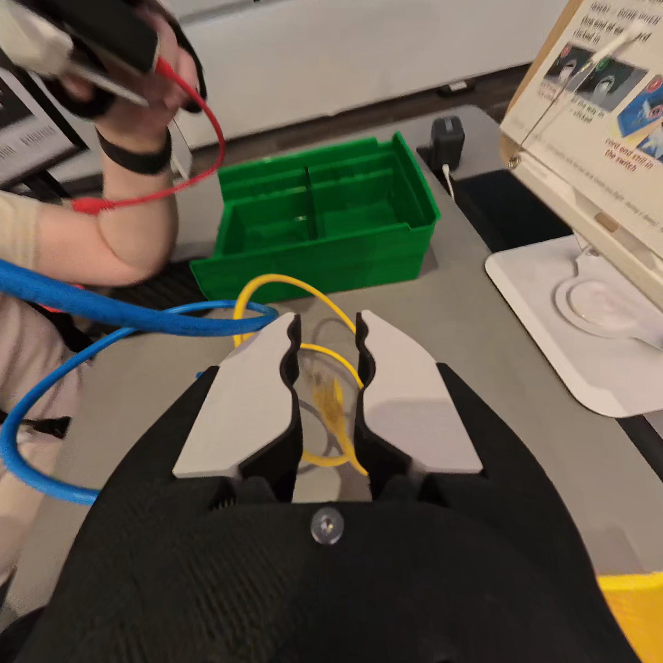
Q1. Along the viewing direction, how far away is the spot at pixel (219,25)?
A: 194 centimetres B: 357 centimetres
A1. A

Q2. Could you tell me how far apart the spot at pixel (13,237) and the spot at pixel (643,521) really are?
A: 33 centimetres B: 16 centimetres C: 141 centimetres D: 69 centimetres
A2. D

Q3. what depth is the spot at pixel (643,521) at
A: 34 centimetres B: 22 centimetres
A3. B

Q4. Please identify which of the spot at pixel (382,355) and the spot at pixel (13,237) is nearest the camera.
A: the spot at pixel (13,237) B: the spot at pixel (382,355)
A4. B

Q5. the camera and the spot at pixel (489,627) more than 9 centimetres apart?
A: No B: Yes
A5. A

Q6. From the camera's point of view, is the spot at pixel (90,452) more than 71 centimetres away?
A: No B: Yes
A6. A

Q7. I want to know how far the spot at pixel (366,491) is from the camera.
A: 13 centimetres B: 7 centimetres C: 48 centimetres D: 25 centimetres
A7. D

